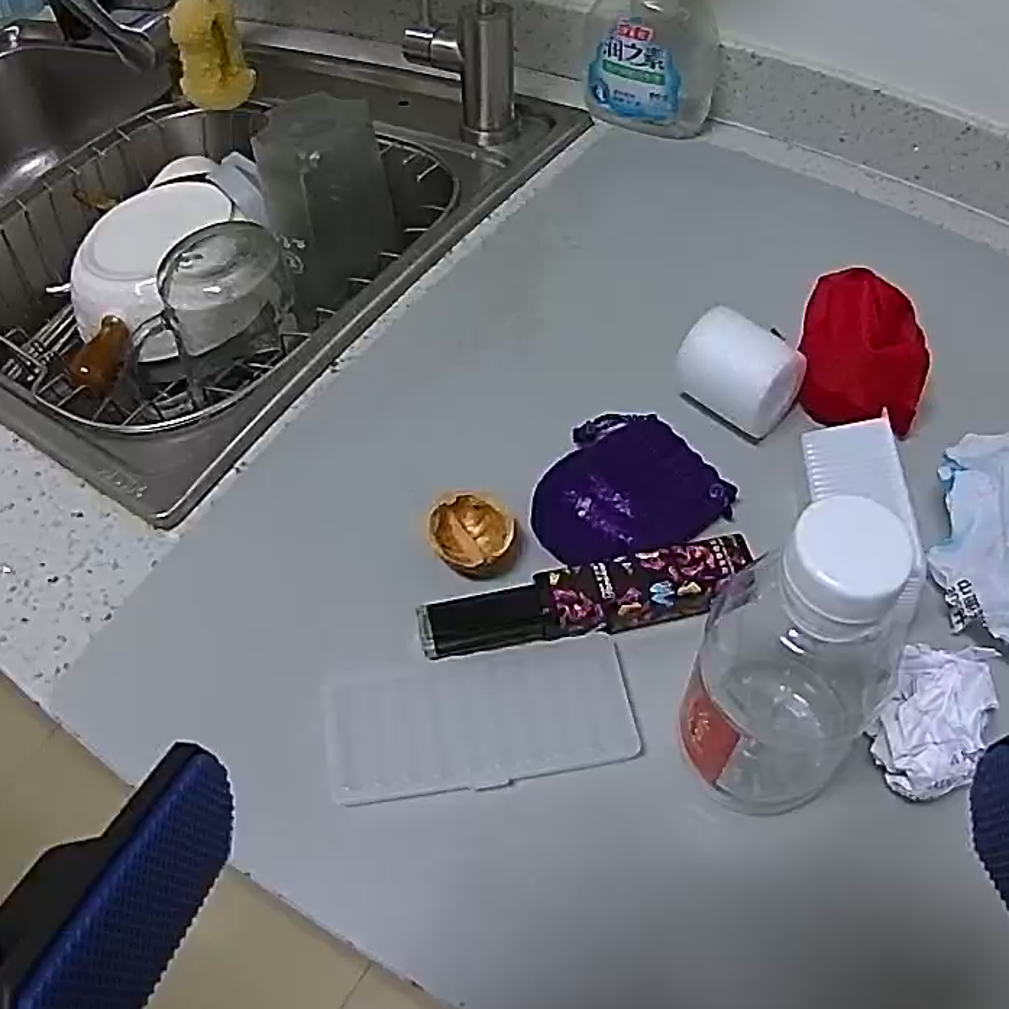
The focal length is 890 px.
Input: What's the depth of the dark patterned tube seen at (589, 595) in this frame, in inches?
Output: 12.5 inches
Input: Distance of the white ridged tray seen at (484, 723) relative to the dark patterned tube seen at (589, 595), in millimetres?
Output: 59 millimetres
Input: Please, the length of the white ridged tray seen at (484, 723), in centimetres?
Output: 11.0 centimetres
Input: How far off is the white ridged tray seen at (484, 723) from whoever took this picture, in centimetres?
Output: 30.5 centimetres
